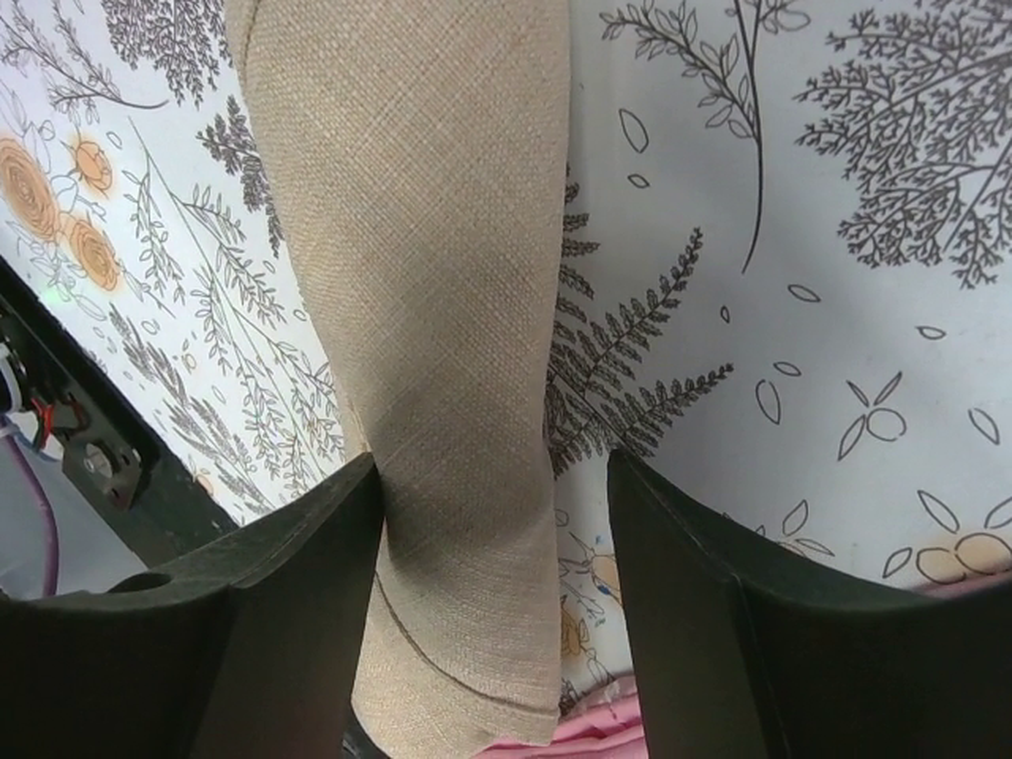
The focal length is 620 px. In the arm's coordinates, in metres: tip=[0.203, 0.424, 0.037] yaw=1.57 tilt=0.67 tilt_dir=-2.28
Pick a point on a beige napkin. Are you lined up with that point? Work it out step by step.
Beige napkin: at (408, 119)
Going straight down, the gripper lands at: (500, 466)
Offset right in the picture: about -0.001 m
Offset up in the picture: about 0.077 m
Picture right, in the arm's axes = (cos(yaw), sin(yaw)) = (cos(1.57), sin(1.57)) = (0.001, 1.000)
Picture up, in the arm's axes = (-sin(yaw), cos(yaw)) = (-1.000, 0.001)
Move = offset right * picture right + offset up * picture up = -0.001 * (0.001, 1.000) + 0.077 * (-1.000, 0.001) = (-0.077, -0.001) m
Target = tip + move = (0.203, 0.424) + (-0.077, -0.001) = (0.126, 0.423) m
Distance to move = sqrt((-0.077)^2 + (-0.001)^2) = 0.077 m
Lined up (within 0.02 m)? 0.077 >= 0.02, so no
